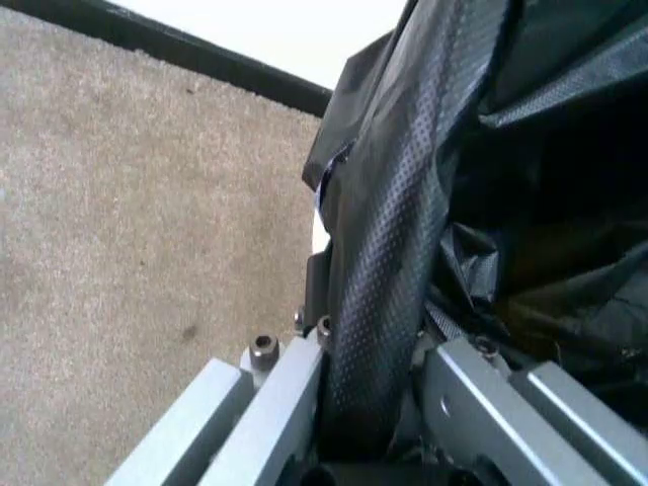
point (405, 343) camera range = 7.8 cm
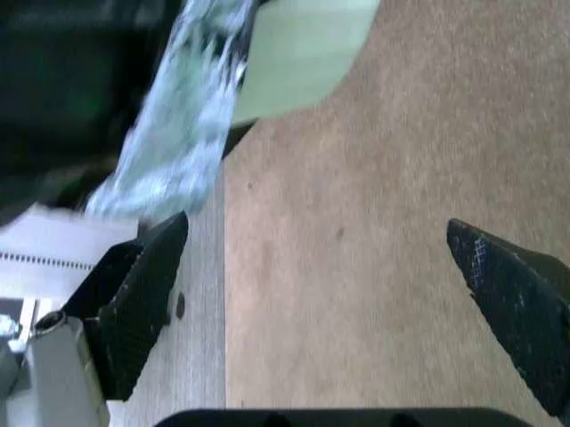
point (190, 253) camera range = 94.7 cm
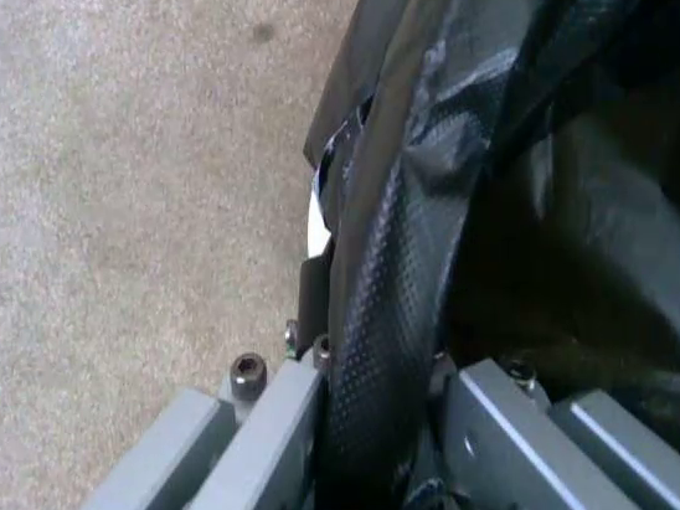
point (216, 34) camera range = 32.6 cm
